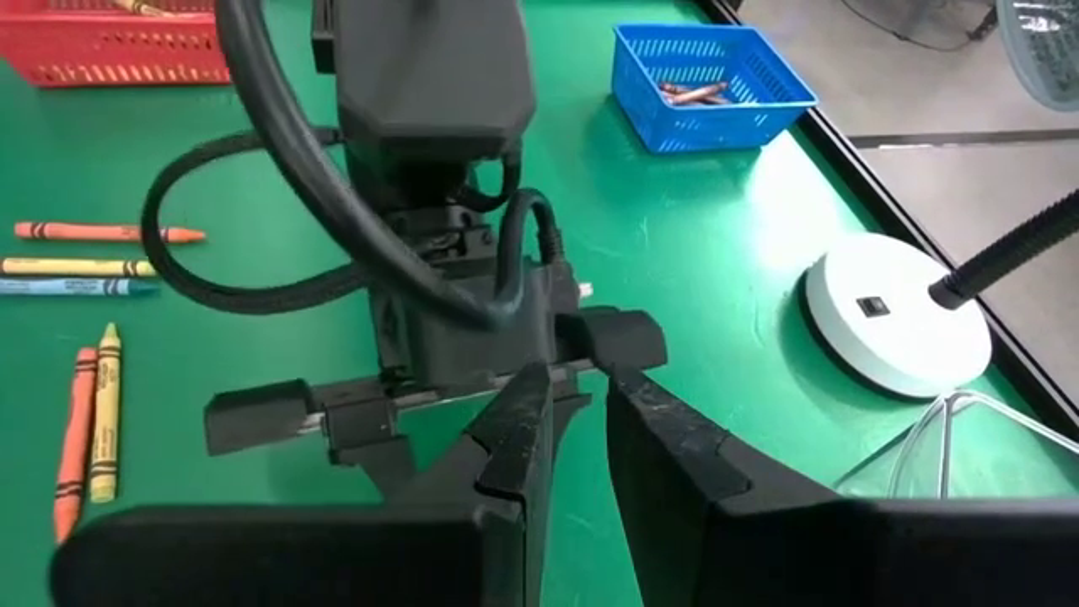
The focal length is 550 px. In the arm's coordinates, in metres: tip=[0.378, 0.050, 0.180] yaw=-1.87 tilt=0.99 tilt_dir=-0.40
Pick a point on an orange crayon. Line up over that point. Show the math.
Orange crayon: at (76, 435)
Spot straight below the gripper: (497, 565)
Error right in the image ≈ -0.197 m
Error up in the image ≈ 0.044 m
Image right, in the arm's axes = (cos(yaw), sin(yaw)) = (cos(-1.87), sin(-1.87)) = (-0.295, -0.956)
Image up, in the arm's axes = (-sin(yaw), cos(yaw)) = (0.956, -0.295)
Move = error right * image right + error up * image up = -0.197 * (-0.295, -0.956) + 0.044 * (0.956, -0.295) = (0.100, 0.175) m
New position = tip + move = (0.378, 0.050) + (0.100, 0.175) = (0.478, 0.225) m
Length of the move = sqrt(0.100^2 + 0.175^2) = 0.202 m
Already lined up (within 0.02 m)? 0.202 >= 0.02, so no
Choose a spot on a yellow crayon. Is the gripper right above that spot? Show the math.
Yellow crayon: at (107, 410)
Spot straight below the gripper: (497, 565)
Error right in the image ≈ -0.189 m
Error up in the image ≈ 0.057 m
Image right, in the arm's axes = (cos(yaw), sin(yaw)) = (cos(-1.87), sin(-1.87)) = (-0.295, -0.956)
Image up, in the arm's axes = (-sin(yaw), cos(yaw)) = (0.956, -0.295)
Move = error right * image right + error up * image up = -0.189 * (-0.295, -0.956) + 0.057 * (0.956, -0.295) = (0.110, 0.164) m
New position = tip + move = (0.378, 0.050) + (0.110, 0.164) = (0.488, 0.214) m
Length of the move = sqrt(0.110^2 + 0.164^2) = 0.197 m
Lined up (within 0.02 m)? 0.197 >= 0.02, so no
